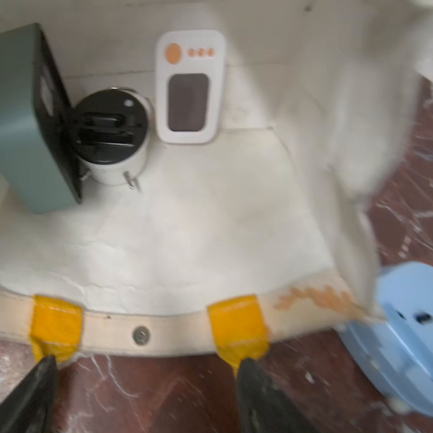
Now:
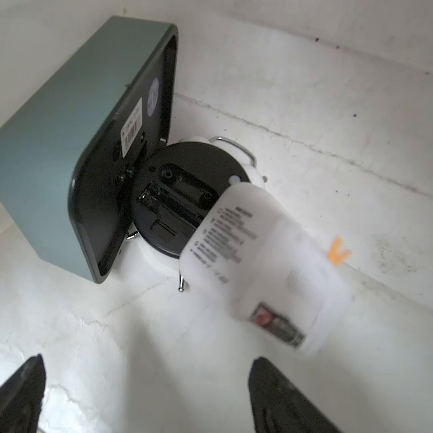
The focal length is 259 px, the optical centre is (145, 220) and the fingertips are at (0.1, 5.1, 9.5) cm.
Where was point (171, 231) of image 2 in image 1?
[108, 149]
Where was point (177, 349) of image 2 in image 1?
[148, 228]
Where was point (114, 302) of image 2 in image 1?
[95, 226]
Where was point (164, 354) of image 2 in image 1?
[143, 235]
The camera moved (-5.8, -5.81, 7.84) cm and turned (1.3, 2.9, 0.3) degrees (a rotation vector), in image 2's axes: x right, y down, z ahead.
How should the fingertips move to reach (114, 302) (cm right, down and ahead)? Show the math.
Match in image 1: (95, 226)
Lens distortion: small, but non-square pixels can throw off triangulation
Estimated depth ≈ 18.7 cm
Right of the camera ≈ -2.2 cm
Down from the camera ≈ 5.5 cm
Offset = (right, down, depth) - fingertips = (-2.2, 5.5, 18.7) - (0.1, 5.1, 9.5) = (-2.3, 0.4, 9.2) cm
Between the fingers? no
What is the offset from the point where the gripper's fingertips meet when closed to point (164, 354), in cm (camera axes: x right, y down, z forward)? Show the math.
Match in image 1: (143, 235)
Lens distortion: small, but non-square pixels can throw off triangulation
Estimated depth ≈ 17.4 cm
Right of the camera ≈ 1.3 cm
Down from the camera ≈ 8.4 cm
Offset = (right, down, depth) - fingertips = (1.3, 8.4, 17.4) - (0.1, 5.1, 9.5) = (1.2, 3.3, 7.9) cm
Between the fingers? no
